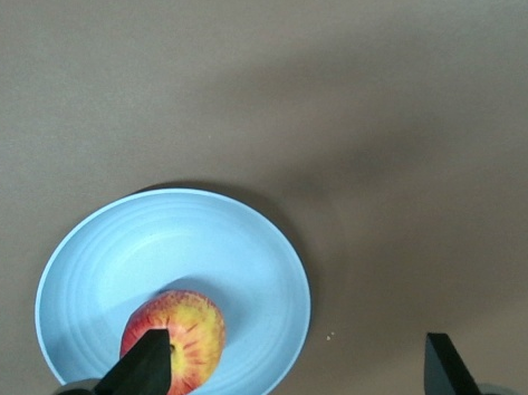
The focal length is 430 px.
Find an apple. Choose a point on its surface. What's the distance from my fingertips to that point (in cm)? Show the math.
Where the fingertips would meet: pixel (298, 357), depth ≈ 16.4 cm
Apple: pixel (192, 318), depth ≈ 29.4 cm
Ahead = object depth - fingertip depth = 29.4 - 16.4 = 13.0 cm
Right of the fingertips ≈ -8.1 cm
Down from the fingertips ≈ 2.2 cm
Distance = sqrt(ahead^2 + right^2 + down^2) = sqrt(13.0^2 + (-8.1)^2 + 2.2^2) = 15.5 cm
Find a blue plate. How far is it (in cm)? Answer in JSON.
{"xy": [157, 240], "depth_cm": 33.2}
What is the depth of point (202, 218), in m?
0.333
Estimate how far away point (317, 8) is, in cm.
32.5
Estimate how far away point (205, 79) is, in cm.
32.0
